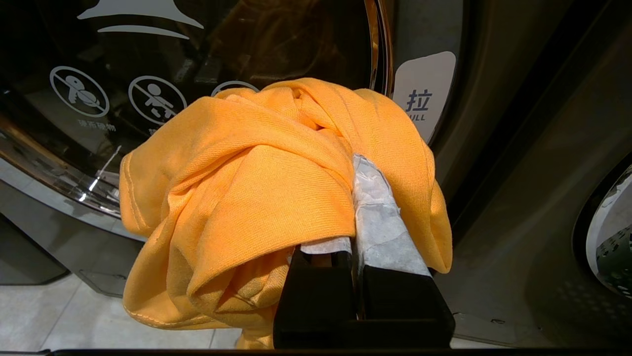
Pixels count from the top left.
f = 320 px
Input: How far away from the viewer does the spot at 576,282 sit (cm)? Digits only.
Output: 44.7
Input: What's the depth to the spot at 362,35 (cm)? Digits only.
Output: 24.5
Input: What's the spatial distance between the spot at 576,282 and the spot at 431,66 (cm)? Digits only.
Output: 40.9
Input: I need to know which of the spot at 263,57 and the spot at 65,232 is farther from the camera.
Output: spot at 65,232
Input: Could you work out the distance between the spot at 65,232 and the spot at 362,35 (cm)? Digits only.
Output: 51.1
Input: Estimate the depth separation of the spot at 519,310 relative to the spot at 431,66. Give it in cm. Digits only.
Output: 28.2
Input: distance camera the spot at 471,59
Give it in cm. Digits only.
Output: 25.5
